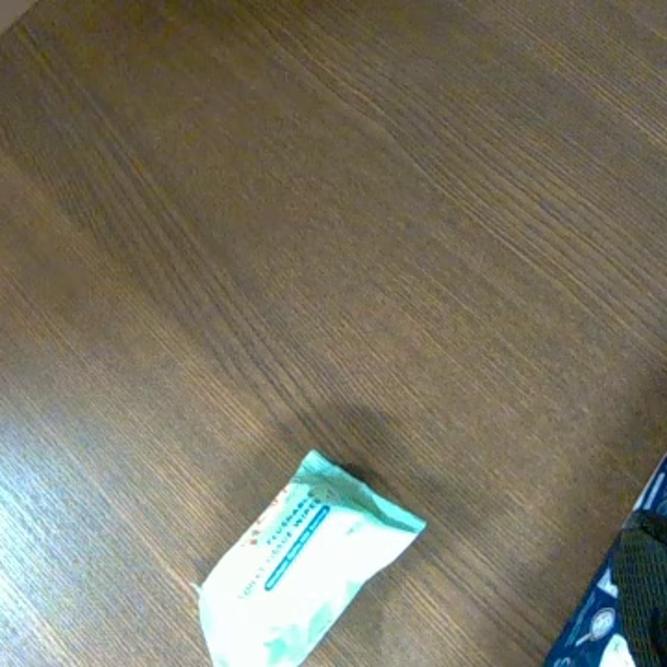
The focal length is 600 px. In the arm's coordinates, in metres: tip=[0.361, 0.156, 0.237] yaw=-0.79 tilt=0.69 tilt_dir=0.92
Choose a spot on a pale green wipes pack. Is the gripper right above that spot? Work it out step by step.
Pale green wipes pack: pixel (332, 530)
Spot straight below the gripper: (366, 498)
Offset right in the picture ≈ -0.016 m
Offset up in the picture ≈ -0.015 m
Picture right, in the arm's axes = (cos(yaw), sin(yaw)) = (cos(-0.79), sin(-0.79)) = (0.704, -0.710)
Picture up, in the arm's axes = (-sin(yaw), cos(yaw)) = (0.710, 0.704)
Move = offset right * picture right + offset up * picture up = -0.016 * (0.704, -0.710) + (-0.015) * (0.710, 0.704) = (-0.022, 0.001) m
New position = tip + move = (0.361, 0.156) + (-0.022, 0.001) = (0.339, 0.157) m
Distance to move = sqrt((-0.022)^2 + 0.001^2) = 0.022 m
Lined up (within 0.02 m)? 0.022 >= 0.02, so no
